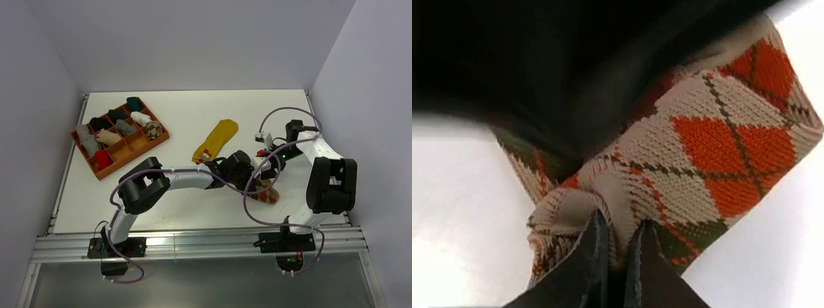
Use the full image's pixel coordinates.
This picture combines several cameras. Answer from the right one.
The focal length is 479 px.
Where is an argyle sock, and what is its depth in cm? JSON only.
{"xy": [721, 149], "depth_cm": 14.5}
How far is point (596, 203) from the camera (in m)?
0.144
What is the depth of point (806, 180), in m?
0.205
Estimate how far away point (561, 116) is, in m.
0.081
